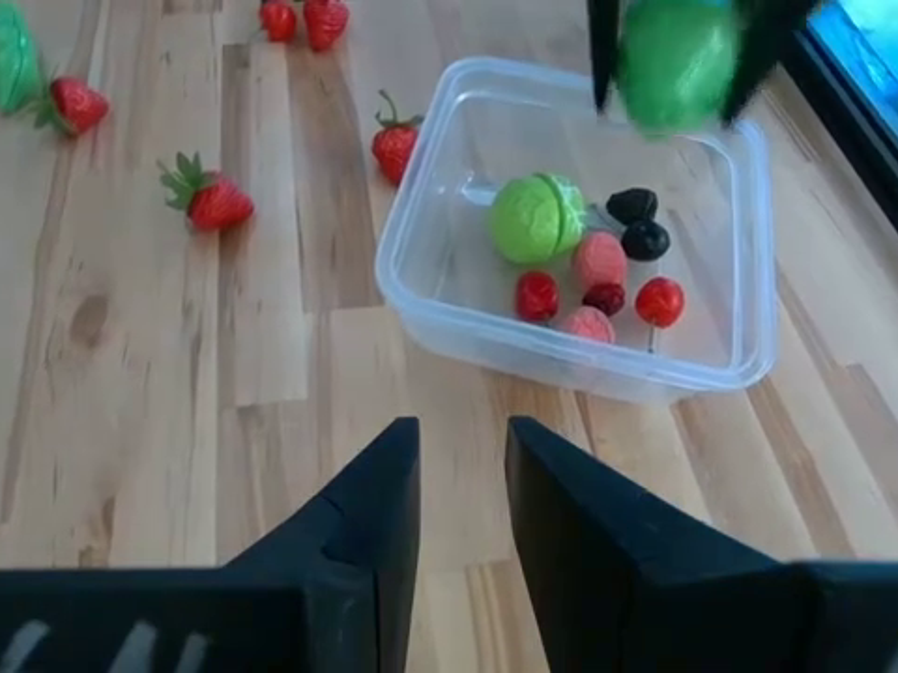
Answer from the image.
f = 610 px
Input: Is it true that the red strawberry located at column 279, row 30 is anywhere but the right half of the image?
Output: Yes
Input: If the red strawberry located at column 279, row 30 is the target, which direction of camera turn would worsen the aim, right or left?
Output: Right
